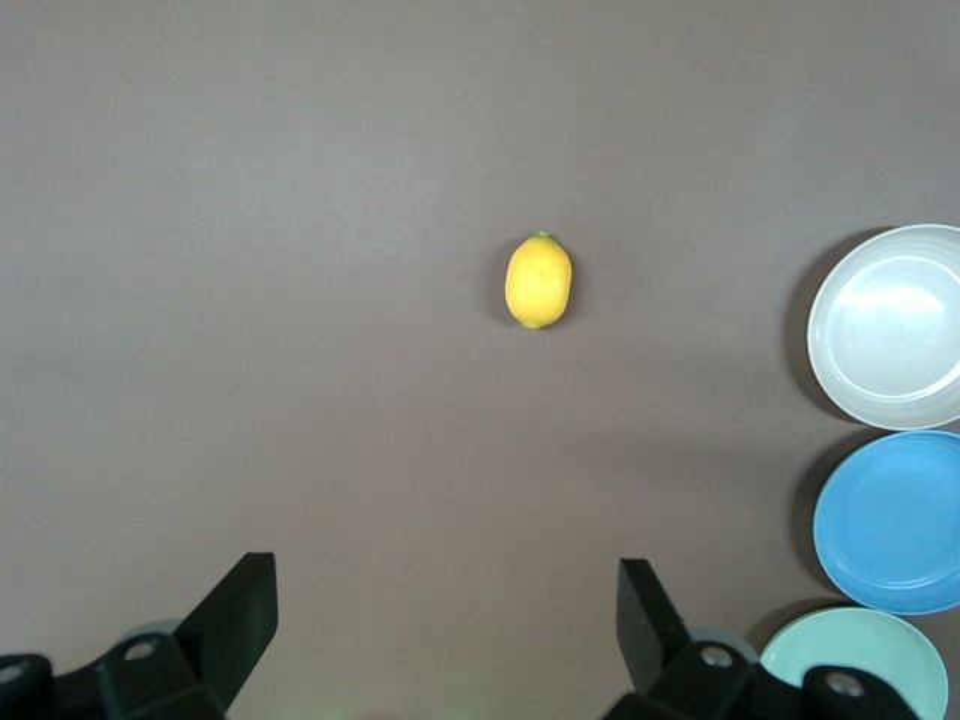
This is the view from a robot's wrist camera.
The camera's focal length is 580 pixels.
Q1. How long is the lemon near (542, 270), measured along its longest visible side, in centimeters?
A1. about 8.7 centimeters

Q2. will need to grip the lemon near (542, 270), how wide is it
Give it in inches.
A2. about 2.4 inches

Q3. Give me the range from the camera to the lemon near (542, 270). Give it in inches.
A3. about 21.2 inches

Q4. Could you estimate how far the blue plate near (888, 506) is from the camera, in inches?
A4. about 23.7 inches

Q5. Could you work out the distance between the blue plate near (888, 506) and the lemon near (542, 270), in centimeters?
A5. about 44.1 centimeters

